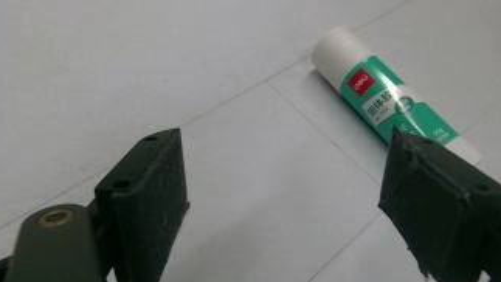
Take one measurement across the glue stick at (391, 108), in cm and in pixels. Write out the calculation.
Actual size ≈ 2.4 cm
Endpoints: (373, 128), (410, 89)
Size in the image = √((410 - 373)² + (128 - 89)²) = 54 px
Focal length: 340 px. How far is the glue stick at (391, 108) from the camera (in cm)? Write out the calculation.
Depth = focal length × actual size / size in the image = 340 × 2.4 / 54 = 15.1 cm
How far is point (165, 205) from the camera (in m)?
0.09
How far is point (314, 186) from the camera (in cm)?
15.4
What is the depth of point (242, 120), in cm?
16.8
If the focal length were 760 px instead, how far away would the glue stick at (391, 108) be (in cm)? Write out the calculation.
Depth = focal length × actual size / size in the image = 760 × 2.4 / 54 = 33.8 cm
